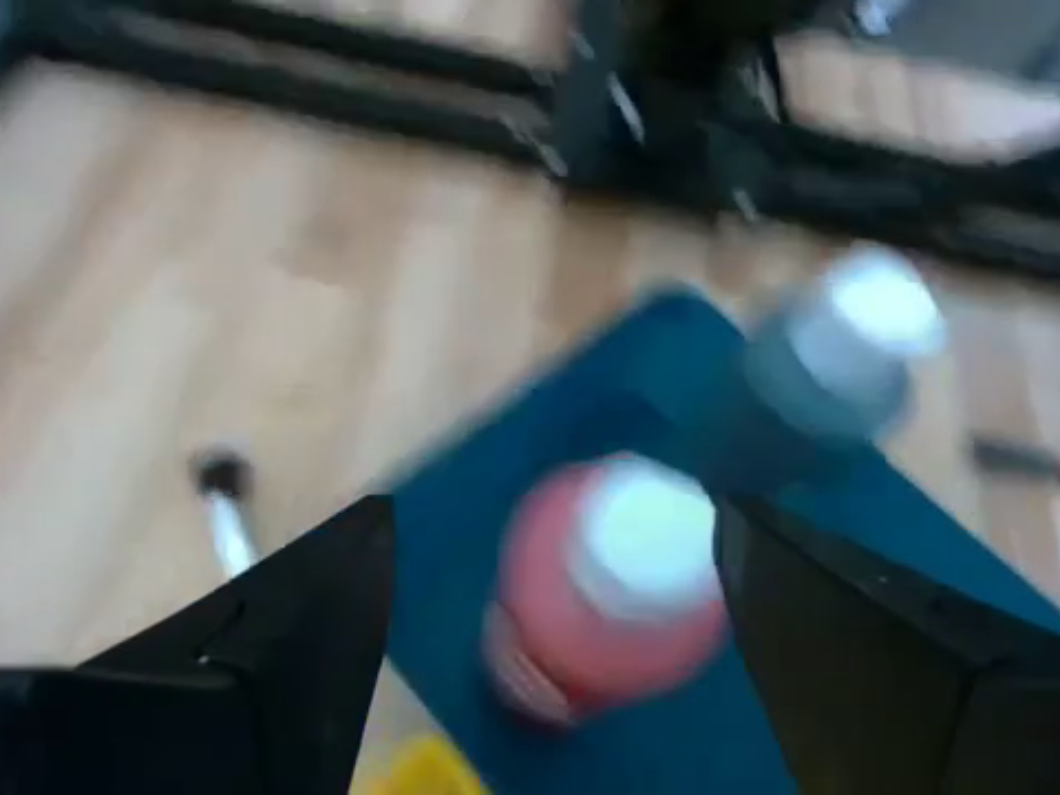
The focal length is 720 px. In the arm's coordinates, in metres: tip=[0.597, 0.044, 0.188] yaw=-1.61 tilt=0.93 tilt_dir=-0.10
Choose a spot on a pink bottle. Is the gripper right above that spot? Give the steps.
Pink bottle: pixel (608, 586)
Going straight down, the gripper lands at: (525, 641)
Gap right in the picture ~ 0.014 m
Gap up in the picture ~ 0.005 m
Picture right, in the arm's axes = (cos(yaw), sin(yaw)) = (cos(-1.61), sin(-1.61)) = (-0.039, -0.999)
Picture up, in the arm's axes = (-sin(yaw), cos(yaw)) = (0.999, -0.039)
Move = gap right * picture right + gap up * picture up = 0.014 * (-0.039, -0.999) + 0.005 * (0.999, -0.039) = (0.004, -0.014) m
Goal = tip + move = (0.597, 0.044) + (0.004, -0.014) = (0.601, 0.030) m
Length of the move = sqrt(0.004**2 + (-0.014)**2) = 0.015 m
Lined up (within 0.02 m)? 0.015 < 0.02, so yes
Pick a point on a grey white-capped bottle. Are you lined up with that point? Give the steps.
Grey white-capped bottle: pixel (840, 363)
Going straight down, the gripper lands at: (525, 641)
Gap right in the picture ~ 0.078 m
Gap up in the picture ~ 0.063 m
Picture right, in the arm's axes = (cos(yaw), sin(yaw)) = (cos(-1.61), sin(-1.61)) = (-0.039, -0.999)
Picture up, in the arm's axes = (-sin(yaw), cos(yaw)) = (0.999, -0.039)
Move = gap right * picture right + gap up * picture up = 0.078 * (-0.039, -0.999) + 0.063 * (0.999, -0.039) = (0.060, -0.080) m
Goal = tip + move = (0.597, 0.044) + (0.060, -0.080) = (0.657, -0.036) m
Length of the move = sqrt(0.060**2 + (-0.080)**2) = 0.100 m
Lined up (within 0.02 m)? 0.100 >= 0.02, so no
